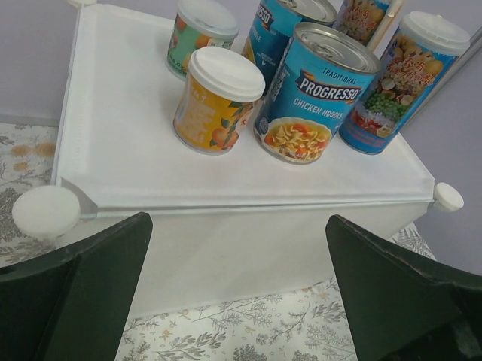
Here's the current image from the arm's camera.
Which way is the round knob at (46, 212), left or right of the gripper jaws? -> Easy: left.
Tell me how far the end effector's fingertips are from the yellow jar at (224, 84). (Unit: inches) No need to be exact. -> About 5 inches.
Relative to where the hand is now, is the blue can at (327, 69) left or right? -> Right, I think.
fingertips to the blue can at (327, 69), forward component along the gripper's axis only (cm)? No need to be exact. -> 14 centimetres more.
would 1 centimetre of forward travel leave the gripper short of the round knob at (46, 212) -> yes
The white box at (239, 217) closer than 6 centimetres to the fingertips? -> no
